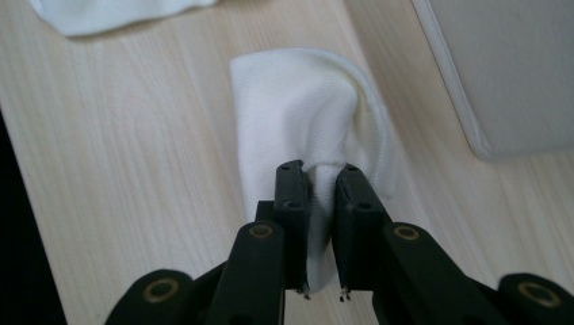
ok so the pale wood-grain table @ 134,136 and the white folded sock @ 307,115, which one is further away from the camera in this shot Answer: The pale wood-grain table
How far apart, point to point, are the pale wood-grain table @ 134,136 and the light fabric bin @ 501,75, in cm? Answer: 18.7 centimeters
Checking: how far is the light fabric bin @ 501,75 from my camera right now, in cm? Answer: 13.3 centimeters
